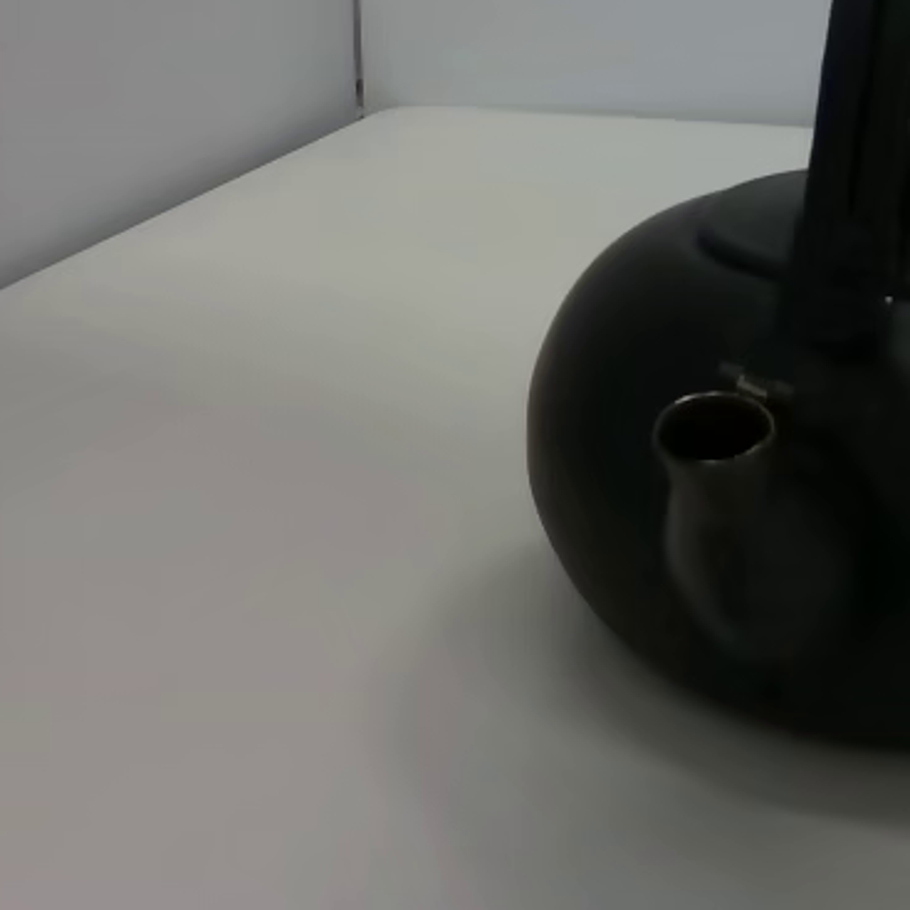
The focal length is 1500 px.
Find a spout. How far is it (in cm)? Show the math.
Location: (755, 550)
Opposite edges: (671, 570), (803, 488)
Apparent size = sqrt((803 - 671)^2 + (570 - 488)^2) = 155 px
Real size: about 2.5 cm
Distance = focal length * real size / apparent size = 1500 * 2.5 / 155 = 24.2 cm
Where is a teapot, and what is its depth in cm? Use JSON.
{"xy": [822, 391], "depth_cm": 24.6}
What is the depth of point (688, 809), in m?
0.265
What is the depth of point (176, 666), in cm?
31.7
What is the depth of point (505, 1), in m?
0.765
